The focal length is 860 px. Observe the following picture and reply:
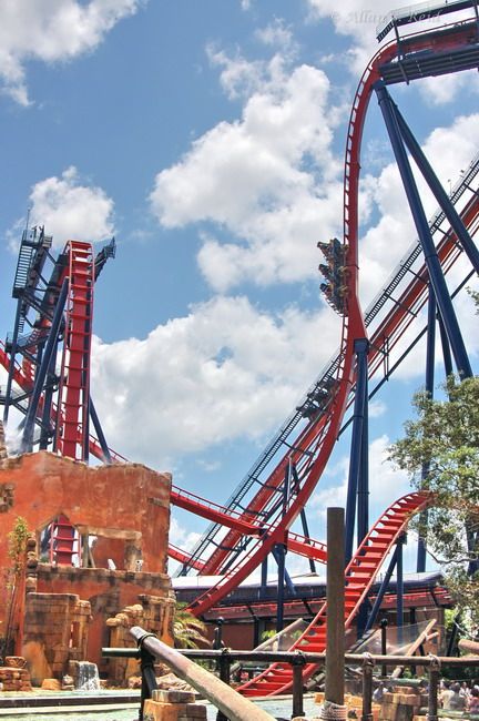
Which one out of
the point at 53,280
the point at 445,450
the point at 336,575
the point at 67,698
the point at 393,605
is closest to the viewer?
the point at 336,575

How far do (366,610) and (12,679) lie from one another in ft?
28.6

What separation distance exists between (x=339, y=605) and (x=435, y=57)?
18.7 metres

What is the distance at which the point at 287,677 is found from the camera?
14.4 metres

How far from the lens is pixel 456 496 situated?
12.6m

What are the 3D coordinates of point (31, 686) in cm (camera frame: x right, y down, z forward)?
(-346, 542, 1430)

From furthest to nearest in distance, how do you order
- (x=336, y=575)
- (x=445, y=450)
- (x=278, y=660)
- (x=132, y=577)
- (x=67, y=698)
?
(x=132, y=577)
(x=445, y=450)
(x=67, y=698)
(x=278, y=660)
(x=336, y=575)

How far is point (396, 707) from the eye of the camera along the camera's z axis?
8.08 metres

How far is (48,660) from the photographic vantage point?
1495 centimetres

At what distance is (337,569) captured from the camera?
419 cm

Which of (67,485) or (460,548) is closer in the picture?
(460,548)

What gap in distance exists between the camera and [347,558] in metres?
21.1

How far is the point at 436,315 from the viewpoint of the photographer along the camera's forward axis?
22422 millimetres

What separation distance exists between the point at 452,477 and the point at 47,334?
73.7ft

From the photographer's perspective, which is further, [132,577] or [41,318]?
[41,318]

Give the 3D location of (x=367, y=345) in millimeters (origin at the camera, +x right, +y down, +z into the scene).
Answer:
(3486, -407, 23375)

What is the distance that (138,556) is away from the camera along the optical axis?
768 inches

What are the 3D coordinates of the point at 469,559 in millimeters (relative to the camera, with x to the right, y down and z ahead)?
(3323, 2875, 12406)

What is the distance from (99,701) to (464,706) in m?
4.82

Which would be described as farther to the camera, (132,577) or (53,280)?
(53,280)

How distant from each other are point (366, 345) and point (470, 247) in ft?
17.7

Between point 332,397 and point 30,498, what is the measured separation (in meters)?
11.4

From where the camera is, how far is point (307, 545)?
27.2 m
